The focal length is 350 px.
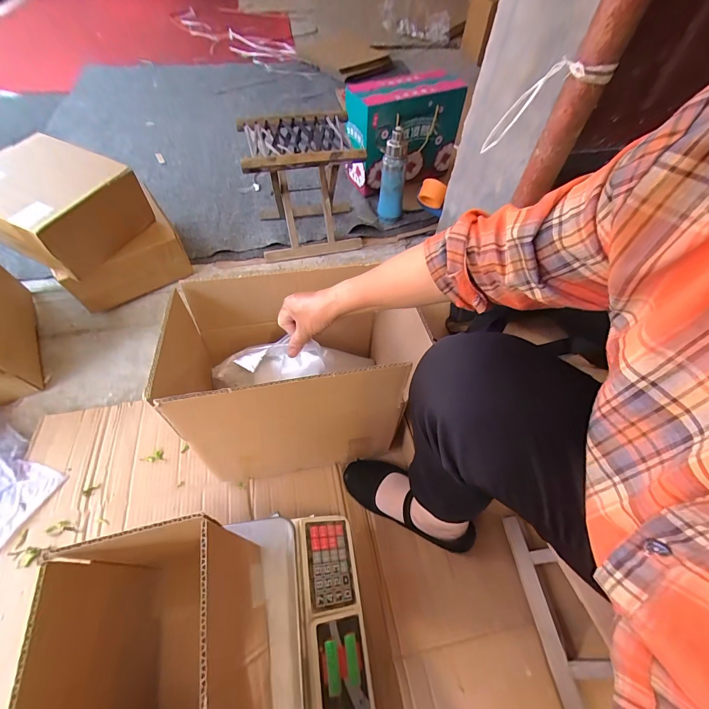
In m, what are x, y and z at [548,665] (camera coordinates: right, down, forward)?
(0.281, 0.449, 0.502)

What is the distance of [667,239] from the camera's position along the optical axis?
0.633 ft

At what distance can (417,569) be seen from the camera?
570 millimetres

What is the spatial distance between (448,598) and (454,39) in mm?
2354

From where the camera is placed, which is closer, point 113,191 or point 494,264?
point 494,264

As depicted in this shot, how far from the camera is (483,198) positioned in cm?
71.8

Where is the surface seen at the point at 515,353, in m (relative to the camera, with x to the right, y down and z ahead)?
(0.145, -0.001, 0.313)

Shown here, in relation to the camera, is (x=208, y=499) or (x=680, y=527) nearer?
(x=680, y=527)

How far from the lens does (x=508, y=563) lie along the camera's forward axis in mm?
562

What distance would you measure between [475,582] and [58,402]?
35.26 inches

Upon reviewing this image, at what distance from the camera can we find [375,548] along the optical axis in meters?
0.60

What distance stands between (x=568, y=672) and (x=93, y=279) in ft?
3.66

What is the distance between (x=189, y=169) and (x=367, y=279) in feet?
3.69

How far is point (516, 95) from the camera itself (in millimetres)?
565

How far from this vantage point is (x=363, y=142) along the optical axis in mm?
1008

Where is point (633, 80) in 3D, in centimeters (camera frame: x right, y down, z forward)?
(36.6, -36.0, 45.6)

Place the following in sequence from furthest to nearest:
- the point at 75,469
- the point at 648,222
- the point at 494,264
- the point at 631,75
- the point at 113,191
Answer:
the point at 113,191
the point at 75,469
the point at 631,75
the point at 494,264
the point at 648,222

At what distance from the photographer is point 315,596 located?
1.611 ft

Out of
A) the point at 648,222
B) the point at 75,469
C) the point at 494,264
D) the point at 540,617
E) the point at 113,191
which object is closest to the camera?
the point at 648,222

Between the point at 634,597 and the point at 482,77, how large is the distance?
0.76m

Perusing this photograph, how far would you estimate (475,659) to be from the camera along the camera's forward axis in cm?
51.1

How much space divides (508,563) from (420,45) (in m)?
2.25
